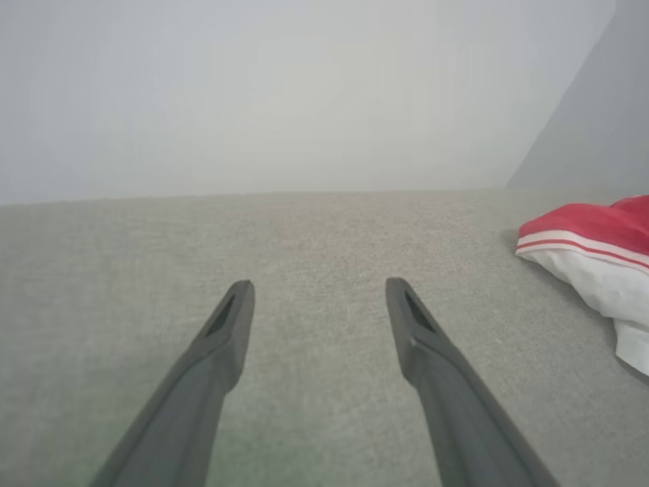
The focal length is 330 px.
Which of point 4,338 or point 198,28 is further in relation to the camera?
point 198,28

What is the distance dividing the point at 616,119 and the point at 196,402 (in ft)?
2.913

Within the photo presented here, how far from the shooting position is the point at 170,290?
20.9 cm

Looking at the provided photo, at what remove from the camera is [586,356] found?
0.719 ft

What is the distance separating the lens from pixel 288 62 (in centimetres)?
37.4

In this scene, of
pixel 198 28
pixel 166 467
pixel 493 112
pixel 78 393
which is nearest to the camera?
pixel 166 467

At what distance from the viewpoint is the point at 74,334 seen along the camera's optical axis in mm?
179

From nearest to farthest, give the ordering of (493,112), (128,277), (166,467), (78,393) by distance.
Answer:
(166,467)
(78,393)
(128,277)
(493,112)

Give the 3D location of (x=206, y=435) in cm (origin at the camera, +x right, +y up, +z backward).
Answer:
(-2.5, -4.0, -6.9)

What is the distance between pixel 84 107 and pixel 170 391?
15.93 inches

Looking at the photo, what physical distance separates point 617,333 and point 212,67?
44.1cm

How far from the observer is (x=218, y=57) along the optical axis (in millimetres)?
351

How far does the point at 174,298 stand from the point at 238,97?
0.276 meters

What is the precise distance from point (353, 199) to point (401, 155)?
0.776 feet

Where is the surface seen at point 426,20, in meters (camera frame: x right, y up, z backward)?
(0.123, 0.270, -0.388)

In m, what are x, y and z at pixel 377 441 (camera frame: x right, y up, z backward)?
(0.026, -0.097, -0.163)

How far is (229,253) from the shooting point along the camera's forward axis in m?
0.240

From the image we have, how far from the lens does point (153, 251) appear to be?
23.3 centimetres

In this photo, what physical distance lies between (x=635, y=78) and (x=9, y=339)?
3.024ft

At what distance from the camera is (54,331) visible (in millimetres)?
179

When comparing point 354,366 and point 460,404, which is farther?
point 354,366

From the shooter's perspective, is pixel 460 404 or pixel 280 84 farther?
pixel 280 84

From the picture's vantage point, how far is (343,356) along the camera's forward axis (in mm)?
193
